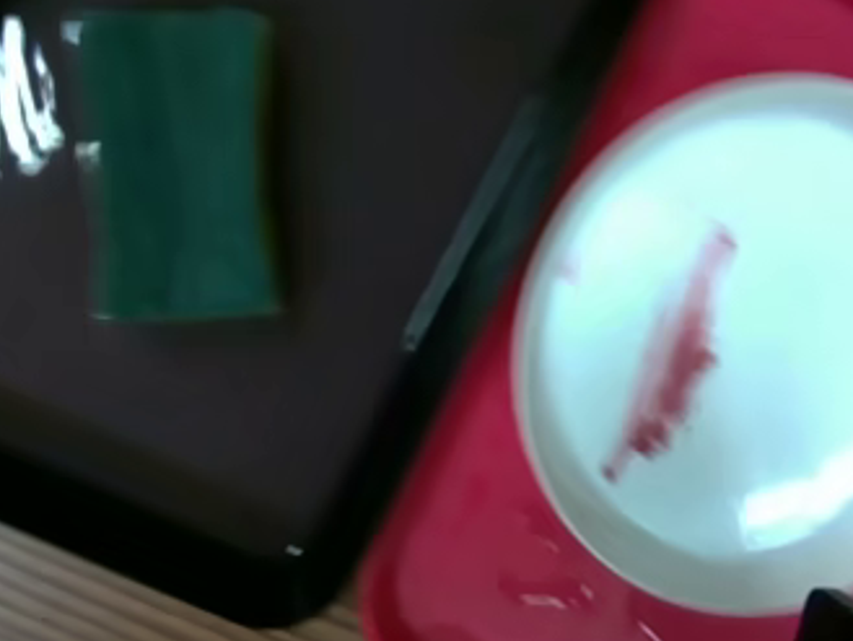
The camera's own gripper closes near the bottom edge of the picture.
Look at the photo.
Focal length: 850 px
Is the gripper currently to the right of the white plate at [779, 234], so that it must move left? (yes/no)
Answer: No
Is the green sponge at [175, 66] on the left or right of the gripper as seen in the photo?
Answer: Left
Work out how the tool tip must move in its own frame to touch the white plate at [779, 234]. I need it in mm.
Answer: Right by 145 millimetres, down by 26 millimetres, forward by 215 millimetres
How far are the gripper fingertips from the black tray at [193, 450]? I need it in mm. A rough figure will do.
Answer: 205 millimetres
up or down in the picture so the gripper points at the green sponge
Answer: Up
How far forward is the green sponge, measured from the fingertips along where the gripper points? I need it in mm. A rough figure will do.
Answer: 184 millimetres
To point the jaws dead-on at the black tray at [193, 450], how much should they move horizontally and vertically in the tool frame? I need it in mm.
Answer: Left by 62 millimetres, down by 90 millimetres
